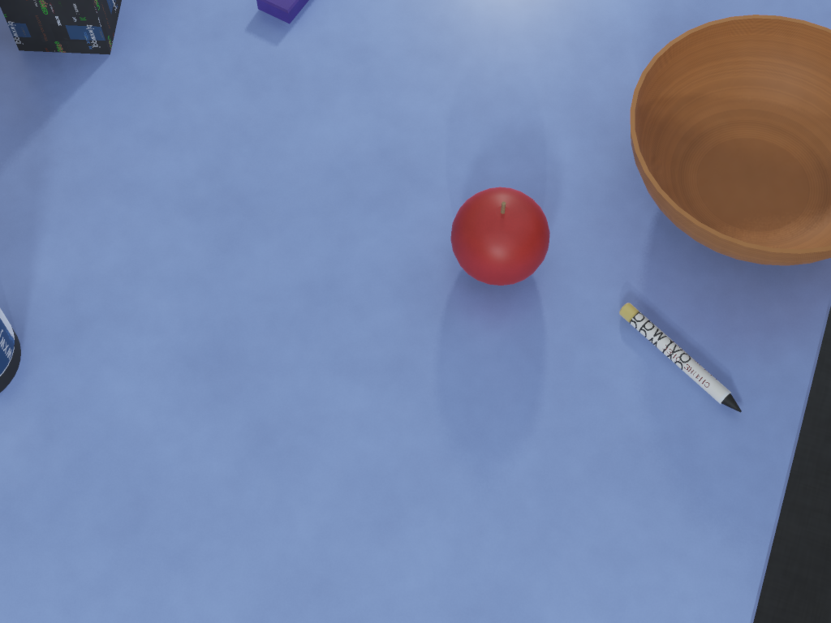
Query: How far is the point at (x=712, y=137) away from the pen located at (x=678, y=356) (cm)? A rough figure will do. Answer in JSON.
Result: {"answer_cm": 17}
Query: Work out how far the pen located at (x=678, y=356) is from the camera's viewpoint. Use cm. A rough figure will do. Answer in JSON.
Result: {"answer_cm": 79}
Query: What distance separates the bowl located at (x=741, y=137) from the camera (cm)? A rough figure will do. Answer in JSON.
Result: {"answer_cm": 88}
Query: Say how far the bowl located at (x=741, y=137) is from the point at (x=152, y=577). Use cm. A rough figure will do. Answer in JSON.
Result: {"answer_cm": 48}
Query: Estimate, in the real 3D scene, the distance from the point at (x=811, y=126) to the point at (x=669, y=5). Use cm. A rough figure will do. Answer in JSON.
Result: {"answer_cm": 15}
